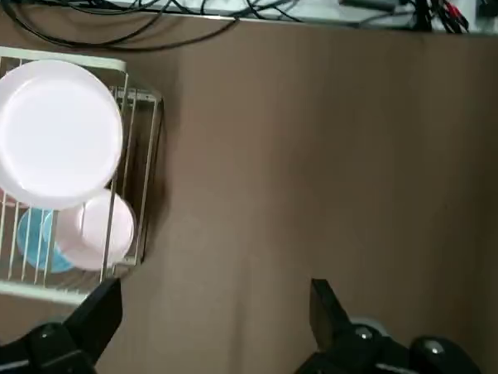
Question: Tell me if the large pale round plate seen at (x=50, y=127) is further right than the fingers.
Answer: No

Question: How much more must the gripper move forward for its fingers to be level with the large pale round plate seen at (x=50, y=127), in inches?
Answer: 10.2 inches

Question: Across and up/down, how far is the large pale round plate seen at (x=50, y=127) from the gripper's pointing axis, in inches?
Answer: 9.1 inches left, 3.3 inches up

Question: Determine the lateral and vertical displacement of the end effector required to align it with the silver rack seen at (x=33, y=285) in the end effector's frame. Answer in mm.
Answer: 266 millimetres left, 124 millimetres down

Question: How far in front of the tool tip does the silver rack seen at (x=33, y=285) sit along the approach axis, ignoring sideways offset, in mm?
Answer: 253 millimetres

